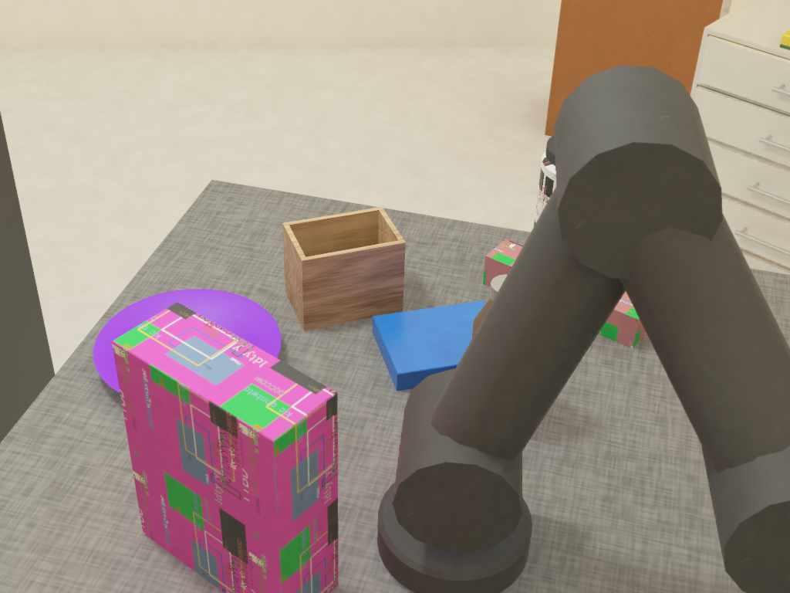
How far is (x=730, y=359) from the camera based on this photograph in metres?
0.638

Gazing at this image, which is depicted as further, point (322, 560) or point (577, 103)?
point (322, 560)

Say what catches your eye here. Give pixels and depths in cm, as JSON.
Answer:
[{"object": "box", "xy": [424, 340], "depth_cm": 108.1}]

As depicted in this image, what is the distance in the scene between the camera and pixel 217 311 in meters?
1.129

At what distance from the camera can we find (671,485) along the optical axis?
3.154ft

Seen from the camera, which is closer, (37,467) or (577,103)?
(577,103)

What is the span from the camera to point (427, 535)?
0.820m

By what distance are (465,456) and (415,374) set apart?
0.895 feet

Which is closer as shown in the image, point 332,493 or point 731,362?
point 731,362

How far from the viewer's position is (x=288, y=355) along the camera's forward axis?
109.1cm

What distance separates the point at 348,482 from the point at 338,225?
308 mm

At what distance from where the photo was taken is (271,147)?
3.066 m

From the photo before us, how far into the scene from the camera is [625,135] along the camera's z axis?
2.033 feet

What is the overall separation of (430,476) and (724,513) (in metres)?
0.220

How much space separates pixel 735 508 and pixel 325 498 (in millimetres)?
295

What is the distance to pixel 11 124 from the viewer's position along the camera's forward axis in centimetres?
312.9

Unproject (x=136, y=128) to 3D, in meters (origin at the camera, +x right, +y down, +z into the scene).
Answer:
(-0.751, -0.487, 3.132)

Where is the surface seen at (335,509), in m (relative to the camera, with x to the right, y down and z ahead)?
(-0.044, 0.159, 0.806)
